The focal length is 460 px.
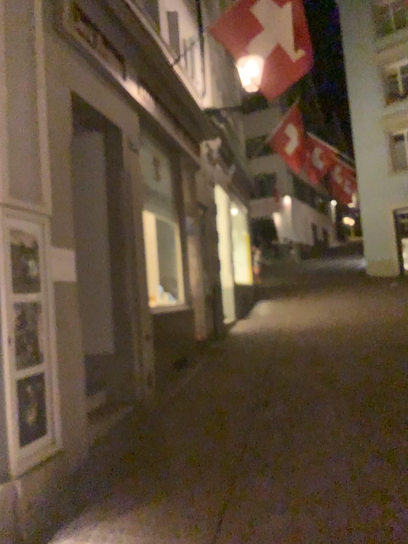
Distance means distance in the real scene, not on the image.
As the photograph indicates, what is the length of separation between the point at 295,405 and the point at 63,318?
2.52 metres

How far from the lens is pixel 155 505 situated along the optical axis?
9.78 ft

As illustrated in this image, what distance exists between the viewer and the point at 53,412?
313cm

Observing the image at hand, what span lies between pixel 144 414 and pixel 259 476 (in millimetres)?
1700

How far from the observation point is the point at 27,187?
2996 millimetres

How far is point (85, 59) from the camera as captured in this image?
14.8 ft

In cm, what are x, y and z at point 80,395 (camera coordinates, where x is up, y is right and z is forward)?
(-107, -101, 381)

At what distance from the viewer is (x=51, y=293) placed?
3.19m

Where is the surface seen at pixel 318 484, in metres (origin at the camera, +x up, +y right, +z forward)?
(-1.46, 0.77, 3.09)

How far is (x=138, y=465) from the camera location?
140 inches

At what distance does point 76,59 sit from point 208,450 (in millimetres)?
3669

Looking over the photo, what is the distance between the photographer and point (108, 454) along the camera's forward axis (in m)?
3.74

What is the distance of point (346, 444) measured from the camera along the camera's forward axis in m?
3.65

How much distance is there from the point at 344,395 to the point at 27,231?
3.49 metres

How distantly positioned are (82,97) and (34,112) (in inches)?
58.0

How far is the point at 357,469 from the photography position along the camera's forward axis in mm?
3242

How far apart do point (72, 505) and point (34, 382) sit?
85 centimetres

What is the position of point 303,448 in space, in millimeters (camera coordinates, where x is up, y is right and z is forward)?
(-1441, 797, 3650)
